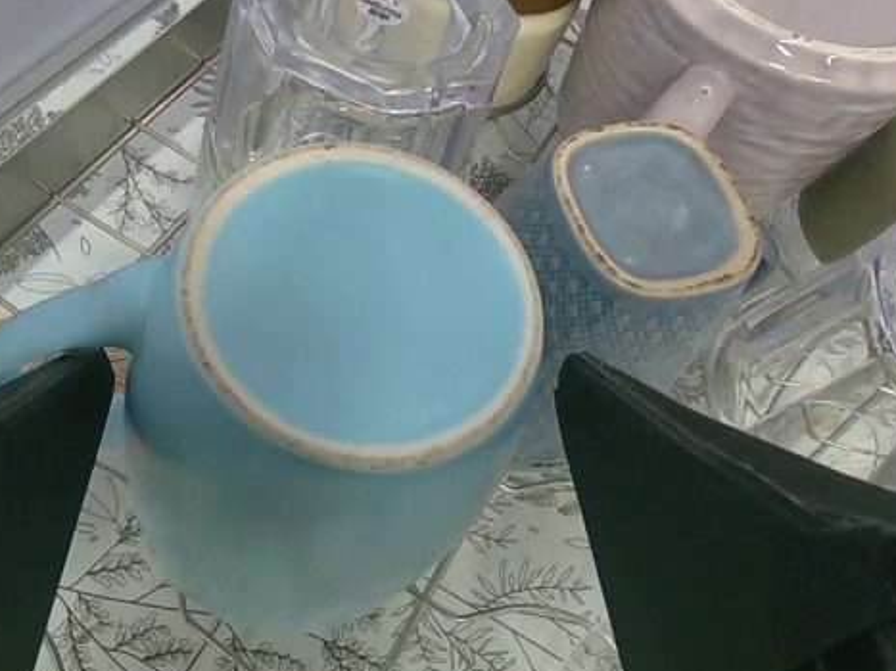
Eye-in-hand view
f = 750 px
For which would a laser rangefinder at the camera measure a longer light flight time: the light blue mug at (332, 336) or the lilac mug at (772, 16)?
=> the lilac mug
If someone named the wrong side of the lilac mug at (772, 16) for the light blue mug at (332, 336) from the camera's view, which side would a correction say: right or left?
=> left
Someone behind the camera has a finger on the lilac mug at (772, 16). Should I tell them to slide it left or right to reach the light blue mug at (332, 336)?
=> left
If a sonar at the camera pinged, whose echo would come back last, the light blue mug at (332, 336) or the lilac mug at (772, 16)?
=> the lilac mug
